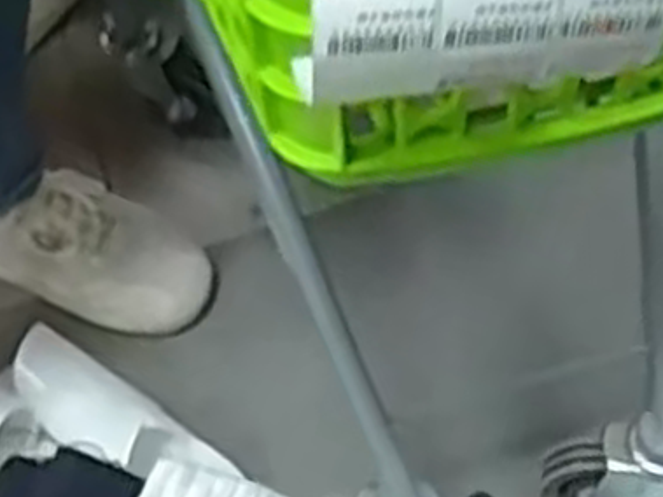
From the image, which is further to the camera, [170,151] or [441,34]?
[170,151]

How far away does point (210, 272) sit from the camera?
963 mm

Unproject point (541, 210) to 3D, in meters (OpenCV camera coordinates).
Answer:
(0.162, -0.029, 0.999)

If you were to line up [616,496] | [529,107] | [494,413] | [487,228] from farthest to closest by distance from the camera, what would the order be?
[487,228]
[494,413]
[616,496]
[529,107]

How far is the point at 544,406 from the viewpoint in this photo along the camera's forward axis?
0.867 metres

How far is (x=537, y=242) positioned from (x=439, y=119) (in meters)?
0.530

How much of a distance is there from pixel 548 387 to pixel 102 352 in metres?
0.312

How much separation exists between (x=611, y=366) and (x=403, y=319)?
0.147 meters

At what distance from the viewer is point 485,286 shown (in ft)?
3.061

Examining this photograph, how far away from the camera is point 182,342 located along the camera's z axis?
0.945m

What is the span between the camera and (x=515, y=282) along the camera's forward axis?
941 millimetres

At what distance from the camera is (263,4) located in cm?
41.3

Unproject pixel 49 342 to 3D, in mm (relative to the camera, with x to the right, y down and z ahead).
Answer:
(-184, 61, 876)

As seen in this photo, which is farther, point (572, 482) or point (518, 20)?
point (572, 482)

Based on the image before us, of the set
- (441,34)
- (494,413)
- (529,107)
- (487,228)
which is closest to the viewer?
(441,34)

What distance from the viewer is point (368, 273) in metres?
0.914

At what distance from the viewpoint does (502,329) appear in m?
0.905

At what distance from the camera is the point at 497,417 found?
0.857m

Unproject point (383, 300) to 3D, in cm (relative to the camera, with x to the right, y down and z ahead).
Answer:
(3.6, 3.6, 90.0)

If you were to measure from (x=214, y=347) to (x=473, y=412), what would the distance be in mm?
200

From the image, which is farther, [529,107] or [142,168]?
[142,168]

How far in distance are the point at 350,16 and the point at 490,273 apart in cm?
61.1

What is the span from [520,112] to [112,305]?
21.01 inches
